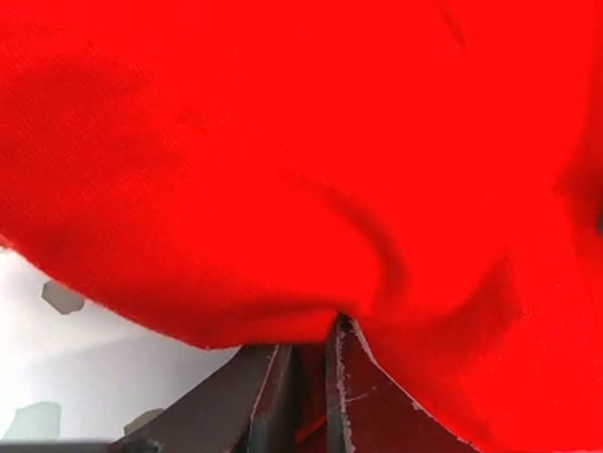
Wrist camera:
Prompt: hand lined up w/ the red cloth at (260, 79) to within 2.8 cm? Return a boolean.
Response: false

